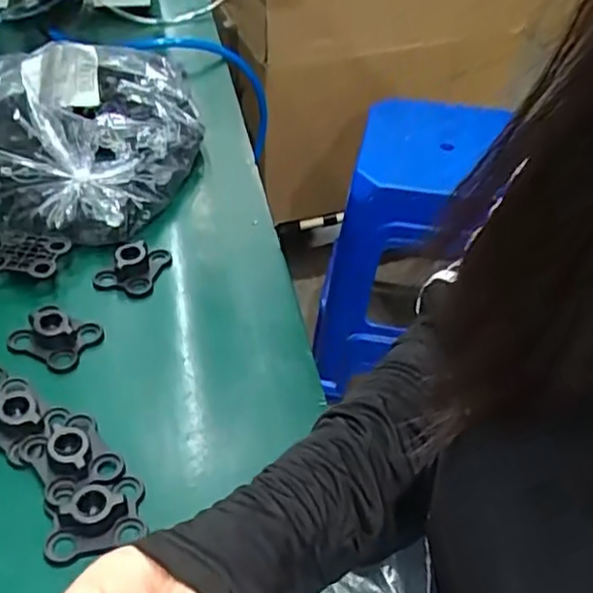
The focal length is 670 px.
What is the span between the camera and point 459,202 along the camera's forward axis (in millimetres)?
1156

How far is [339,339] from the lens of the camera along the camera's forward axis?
127.4 cm

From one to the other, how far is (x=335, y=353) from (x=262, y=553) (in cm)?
102.6

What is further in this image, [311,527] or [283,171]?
[283,171]

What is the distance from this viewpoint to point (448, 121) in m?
1.22

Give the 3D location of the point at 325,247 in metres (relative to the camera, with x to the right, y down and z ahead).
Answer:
(0.075, -0.127, 1.774)

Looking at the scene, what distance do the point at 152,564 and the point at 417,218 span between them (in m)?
0.94

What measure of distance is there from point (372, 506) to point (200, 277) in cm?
30.7

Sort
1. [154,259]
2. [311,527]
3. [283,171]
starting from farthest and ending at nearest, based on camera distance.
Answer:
[283,171], [154,259], [311,527]

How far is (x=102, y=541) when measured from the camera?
0.39m

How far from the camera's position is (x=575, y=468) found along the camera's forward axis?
0.21m

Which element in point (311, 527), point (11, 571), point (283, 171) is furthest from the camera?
point (283, 171)

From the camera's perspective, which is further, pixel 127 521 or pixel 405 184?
pixel 405 184

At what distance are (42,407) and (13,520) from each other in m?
0.08

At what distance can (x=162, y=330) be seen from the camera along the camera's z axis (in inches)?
20.29

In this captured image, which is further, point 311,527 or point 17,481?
point 17,481

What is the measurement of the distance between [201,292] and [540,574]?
15.06 inches

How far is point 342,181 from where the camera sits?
163.0 cm

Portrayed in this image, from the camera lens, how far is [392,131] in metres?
1.20

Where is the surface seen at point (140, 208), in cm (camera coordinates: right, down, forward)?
(-13.7, -7.7, 59.6)

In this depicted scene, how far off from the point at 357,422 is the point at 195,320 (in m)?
0.21

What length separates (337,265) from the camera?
1.23 metres

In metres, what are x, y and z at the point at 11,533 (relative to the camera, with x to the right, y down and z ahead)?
(-0.172, 0.143, 0.395)
